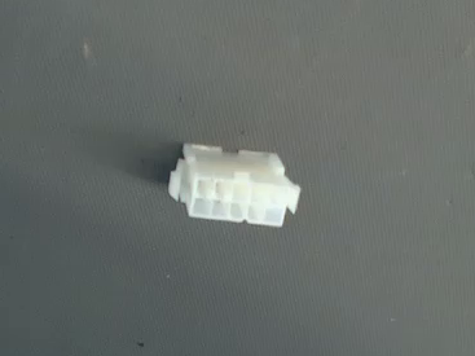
Edge to edge, the white terminal spans 3.1 centimetres.
Measured from the camera, the white terminal is 18.2 centimetres away.
